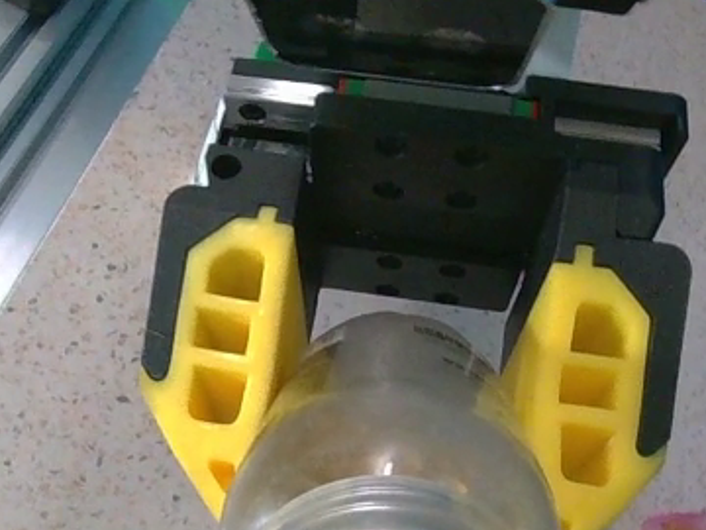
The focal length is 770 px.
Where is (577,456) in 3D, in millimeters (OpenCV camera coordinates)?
(42, 36, 142)

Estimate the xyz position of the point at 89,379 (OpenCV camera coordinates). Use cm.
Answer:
(-11.4, 5.0, 33.1)

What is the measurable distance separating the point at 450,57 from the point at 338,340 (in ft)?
0.176

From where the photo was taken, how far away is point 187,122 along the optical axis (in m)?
0.403

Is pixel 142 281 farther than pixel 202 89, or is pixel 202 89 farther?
pixel 202 89

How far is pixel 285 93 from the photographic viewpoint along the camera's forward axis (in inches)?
6.49

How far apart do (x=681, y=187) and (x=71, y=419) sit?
1.391ft

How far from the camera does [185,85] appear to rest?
41.3 centimetres

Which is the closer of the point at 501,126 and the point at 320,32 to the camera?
the point at 320,32

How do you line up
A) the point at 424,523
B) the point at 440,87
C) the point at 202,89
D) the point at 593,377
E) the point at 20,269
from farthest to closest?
the point at 202,89, the point at 20,269, the point at 440,87, the point at 593,377, the point at 424,523

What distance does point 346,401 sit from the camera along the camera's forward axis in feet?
0.371

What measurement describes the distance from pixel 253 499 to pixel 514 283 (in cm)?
10.7

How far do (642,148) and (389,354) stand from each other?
0.226ft

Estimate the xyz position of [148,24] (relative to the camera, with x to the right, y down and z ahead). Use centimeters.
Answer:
(-11.2, -13.1, 42.7)

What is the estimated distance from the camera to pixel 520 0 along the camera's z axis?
98mm

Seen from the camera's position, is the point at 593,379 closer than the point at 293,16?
No

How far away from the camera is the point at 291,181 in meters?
0.153

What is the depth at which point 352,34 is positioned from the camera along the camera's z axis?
11.9 centimetres

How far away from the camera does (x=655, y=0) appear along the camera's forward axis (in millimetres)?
614

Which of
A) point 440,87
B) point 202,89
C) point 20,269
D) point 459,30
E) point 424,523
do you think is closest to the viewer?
point 424,523

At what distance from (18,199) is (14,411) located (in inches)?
3.96

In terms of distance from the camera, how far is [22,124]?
0.375 meters

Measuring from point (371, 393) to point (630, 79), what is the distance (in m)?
0.511
